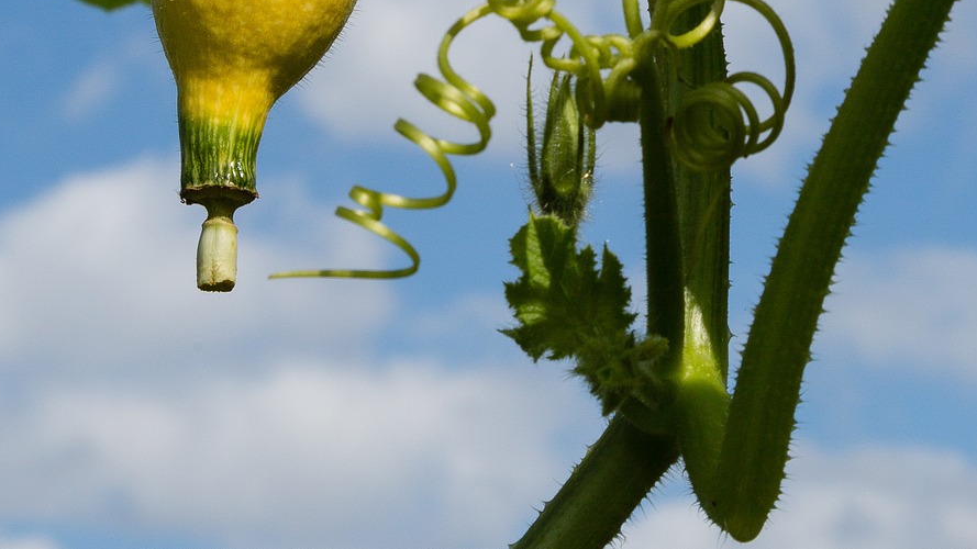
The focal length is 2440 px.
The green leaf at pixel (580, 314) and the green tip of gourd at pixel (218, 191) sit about 52 millimeters from each other.
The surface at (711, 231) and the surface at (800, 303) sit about 24 millimeters from each other.
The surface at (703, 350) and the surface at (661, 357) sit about 7 millimeters from each other.
